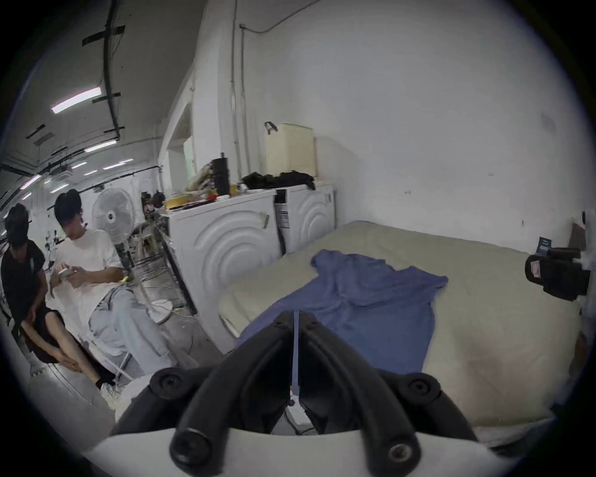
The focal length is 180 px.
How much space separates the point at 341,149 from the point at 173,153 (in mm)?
4165

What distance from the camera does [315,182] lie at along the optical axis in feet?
4.089

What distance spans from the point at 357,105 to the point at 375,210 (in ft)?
2.920

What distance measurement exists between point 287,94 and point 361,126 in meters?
0.935

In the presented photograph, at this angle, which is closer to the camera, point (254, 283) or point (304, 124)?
point (254, 283)

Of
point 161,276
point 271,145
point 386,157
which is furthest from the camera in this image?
point 161,276

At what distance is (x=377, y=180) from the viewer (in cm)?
124.7

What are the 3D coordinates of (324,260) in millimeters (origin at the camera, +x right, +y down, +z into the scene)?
(116, 94, 776)

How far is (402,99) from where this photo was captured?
2.824 ft

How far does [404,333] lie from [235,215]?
79.5cm

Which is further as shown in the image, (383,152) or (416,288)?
(383,152)

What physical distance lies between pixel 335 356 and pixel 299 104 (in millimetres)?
1954

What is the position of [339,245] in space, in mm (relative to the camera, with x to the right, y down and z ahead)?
(229, 34, 965)

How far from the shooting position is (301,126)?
1259 mm

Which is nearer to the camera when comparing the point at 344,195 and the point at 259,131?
the point at 344,195

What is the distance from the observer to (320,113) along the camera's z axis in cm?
134.2

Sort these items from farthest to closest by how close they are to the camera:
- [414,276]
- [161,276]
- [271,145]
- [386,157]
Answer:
[161,276] → [271,145] → [386,157] → [414,276]

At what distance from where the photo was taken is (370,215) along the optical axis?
1.376m

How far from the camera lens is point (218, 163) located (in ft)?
2.490

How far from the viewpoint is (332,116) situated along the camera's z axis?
1.283m

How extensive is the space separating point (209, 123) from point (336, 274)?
193.8 cm

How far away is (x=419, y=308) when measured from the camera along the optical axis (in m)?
0.438

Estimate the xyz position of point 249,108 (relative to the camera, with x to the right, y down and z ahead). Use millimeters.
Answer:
(-536, -1444, 1544)
